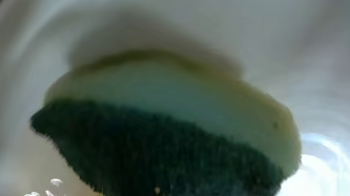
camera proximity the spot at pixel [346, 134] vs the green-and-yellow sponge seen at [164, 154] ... The green-and-yellow sponge seen at [164, 154]
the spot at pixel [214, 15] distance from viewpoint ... 0.081 m
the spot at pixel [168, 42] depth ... 0.081 m
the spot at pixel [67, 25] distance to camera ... 0.076 m
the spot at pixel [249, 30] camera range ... 0.084 m
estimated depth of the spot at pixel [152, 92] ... 0.076 m
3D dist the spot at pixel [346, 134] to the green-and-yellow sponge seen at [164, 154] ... 0.058 m
